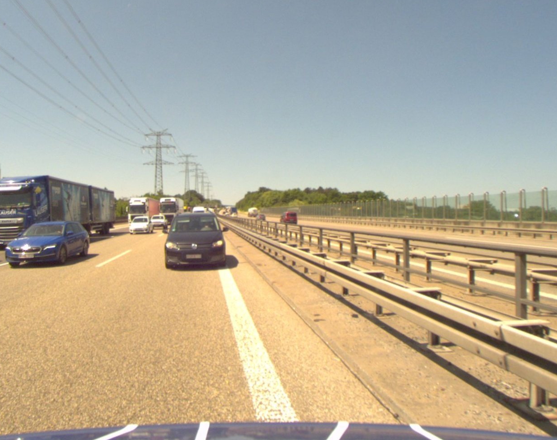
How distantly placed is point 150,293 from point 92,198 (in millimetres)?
23806

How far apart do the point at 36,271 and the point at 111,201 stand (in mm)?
24342

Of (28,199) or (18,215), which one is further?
(28,199)

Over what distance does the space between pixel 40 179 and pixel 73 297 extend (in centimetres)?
1522

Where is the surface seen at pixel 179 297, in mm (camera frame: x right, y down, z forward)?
(-2100, 1579, 8173)

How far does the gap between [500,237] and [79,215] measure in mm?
30745

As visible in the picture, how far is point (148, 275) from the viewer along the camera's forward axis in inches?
435

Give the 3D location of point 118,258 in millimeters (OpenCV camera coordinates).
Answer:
(-6454, 1528, 15358)

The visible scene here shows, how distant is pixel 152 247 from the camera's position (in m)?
20.0

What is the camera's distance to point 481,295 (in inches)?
338

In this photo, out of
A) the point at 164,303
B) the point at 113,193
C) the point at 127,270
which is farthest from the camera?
the point at 113,193

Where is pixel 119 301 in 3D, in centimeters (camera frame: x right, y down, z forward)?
(-316, 161, 758)

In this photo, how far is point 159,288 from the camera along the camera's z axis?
8970 millimetres

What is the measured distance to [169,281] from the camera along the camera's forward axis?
32.6ft

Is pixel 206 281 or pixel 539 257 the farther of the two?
pixel 539 257

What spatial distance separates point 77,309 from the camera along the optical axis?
697 cm

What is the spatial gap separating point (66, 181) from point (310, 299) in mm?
21161

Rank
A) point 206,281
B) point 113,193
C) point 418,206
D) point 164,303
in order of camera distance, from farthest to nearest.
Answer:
1. point 418,206
2. point 113,193
3. point 206,281
4. point 164,303

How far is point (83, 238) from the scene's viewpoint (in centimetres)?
1485

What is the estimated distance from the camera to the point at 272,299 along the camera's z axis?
803 centimetres

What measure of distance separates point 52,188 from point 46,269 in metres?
10.7

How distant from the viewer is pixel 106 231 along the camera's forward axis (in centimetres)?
3279

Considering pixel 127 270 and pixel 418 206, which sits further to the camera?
pixel 418 206
